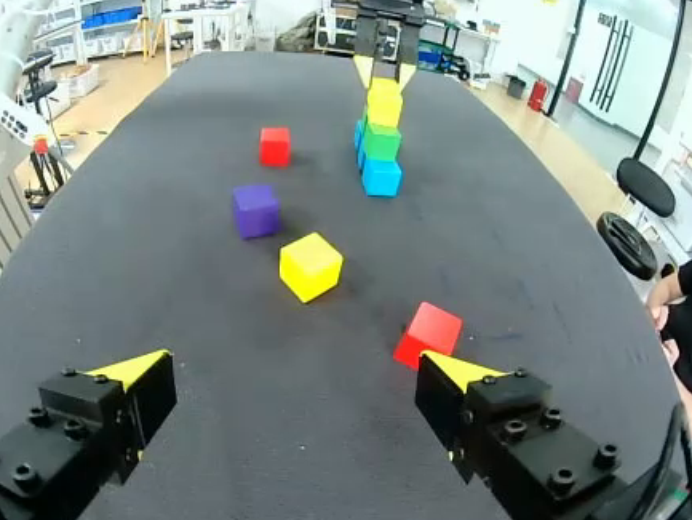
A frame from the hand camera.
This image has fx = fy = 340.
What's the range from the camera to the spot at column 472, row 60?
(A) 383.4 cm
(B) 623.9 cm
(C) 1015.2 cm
(A)
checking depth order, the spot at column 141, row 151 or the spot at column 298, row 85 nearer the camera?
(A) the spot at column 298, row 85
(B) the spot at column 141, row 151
(B)
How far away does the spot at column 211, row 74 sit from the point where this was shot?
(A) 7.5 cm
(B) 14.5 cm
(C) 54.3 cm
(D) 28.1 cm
(C)
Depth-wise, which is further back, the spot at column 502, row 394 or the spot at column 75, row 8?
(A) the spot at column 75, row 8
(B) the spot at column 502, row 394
(A)
